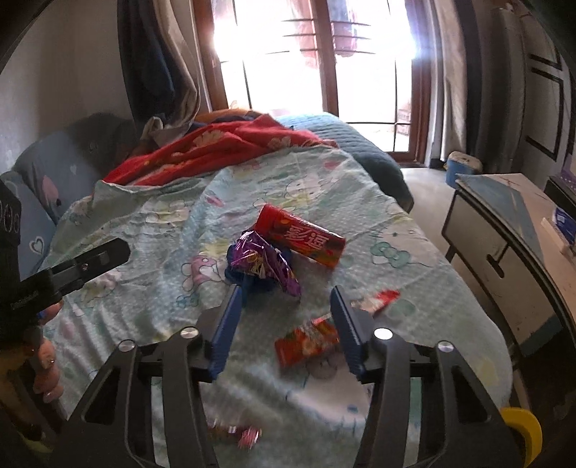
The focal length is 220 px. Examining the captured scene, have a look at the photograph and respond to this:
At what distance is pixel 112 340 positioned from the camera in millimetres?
167

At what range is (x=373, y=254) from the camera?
0.763 feet

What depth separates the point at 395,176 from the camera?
2.184ft

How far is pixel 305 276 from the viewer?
0.719ft

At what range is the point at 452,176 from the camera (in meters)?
1.29

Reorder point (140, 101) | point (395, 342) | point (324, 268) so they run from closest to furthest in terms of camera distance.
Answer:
1. point (395, 342)
2. point (324, 268)
3. point (140, 101)

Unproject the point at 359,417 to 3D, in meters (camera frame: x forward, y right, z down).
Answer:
(0.110, 0.051, 0.127)

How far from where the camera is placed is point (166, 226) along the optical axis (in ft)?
1.05

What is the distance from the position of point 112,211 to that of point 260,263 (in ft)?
1.39

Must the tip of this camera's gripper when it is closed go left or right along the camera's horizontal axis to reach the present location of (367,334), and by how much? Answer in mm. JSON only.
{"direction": "right", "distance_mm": 30}

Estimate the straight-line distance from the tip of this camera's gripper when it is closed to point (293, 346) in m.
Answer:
0.05

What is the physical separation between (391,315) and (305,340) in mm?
83

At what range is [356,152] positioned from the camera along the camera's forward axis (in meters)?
0.70

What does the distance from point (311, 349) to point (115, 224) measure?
437 mm

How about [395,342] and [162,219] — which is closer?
[395,342]

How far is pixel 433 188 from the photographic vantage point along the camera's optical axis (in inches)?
54.91

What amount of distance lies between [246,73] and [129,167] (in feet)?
3.90

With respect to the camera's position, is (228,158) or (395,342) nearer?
(395,342)

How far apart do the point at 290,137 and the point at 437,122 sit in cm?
164.9

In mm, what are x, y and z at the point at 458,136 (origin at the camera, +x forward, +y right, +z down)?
(1218, 1358, -792)

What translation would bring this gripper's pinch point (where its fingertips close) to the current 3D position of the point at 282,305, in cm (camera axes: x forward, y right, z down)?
(6.9, -0.6, 2.7)

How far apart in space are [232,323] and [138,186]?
18.36 inches

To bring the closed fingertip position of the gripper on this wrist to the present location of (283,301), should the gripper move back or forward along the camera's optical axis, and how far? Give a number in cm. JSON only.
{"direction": "forward", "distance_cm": 7.2}

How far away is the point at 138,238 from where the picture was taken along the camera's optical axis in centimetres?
30.3

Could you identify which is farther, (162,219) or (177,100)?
(177,100)

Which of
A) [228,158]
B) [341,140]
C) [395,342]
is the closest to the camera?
[395,342]

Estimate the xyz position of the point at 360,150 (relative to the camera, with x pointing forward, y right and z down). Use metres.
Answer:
(0.714, 0.262, -0.305)
